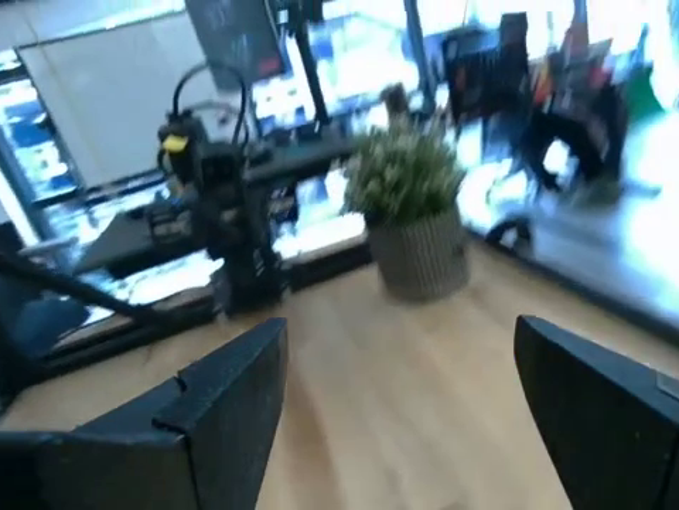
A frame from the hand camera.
Find the depth of the ribbed pot at pixel (419, 254). Reply in plain English.
Looking through the camera, the ribbed pot at pixel (419, 254) is about 583 millimetres away.
Width of the ribbed pot at pixel (419, 254) greater than 90 millimetres? True or false?
True.
